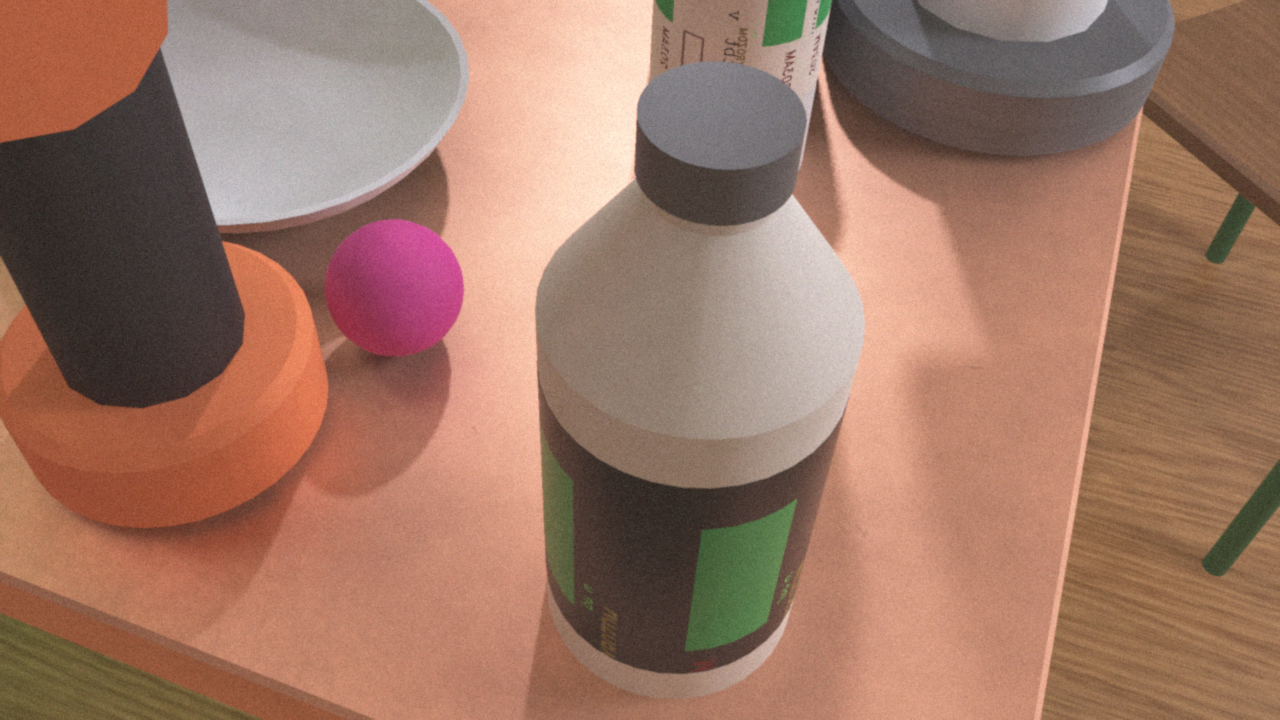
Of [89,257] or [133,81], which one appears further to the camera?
[89,257]

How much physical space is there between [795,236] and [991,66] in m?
0.25

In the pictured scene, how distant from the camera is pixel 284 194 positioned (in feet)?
1.41

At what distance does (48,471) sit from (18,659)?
1.11 metres

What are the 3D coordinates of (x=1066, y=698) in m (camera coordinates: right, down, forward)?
(0.457, 0.362, 1.289)

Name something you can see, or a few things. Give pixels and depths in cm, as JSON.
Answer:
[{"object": "ball", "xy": [394, 288], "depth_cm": 35.7}]

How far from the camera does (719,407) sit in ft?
0.74

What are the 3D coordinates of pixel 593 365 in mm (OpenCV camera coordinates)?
(-9, 1, 231)

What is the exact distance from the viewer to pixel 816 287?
0.23 meters

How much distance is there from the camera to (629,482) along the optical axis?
9.62 inches

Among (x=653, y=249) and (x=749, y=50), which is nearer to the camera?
(x=653, y=249)

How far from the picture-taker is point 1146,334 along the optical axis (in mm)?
1635

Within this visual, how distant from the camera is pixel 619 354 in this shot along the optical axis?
0.747 ft

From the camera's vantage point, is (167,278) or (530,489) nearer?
(167,278)

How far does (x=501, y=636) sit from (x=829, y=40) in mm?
284

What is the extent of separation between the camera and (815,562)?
0.34 metres

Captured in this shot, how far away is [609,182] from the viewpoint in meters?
0.45

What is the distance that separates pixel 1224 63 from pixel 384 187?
1.14m
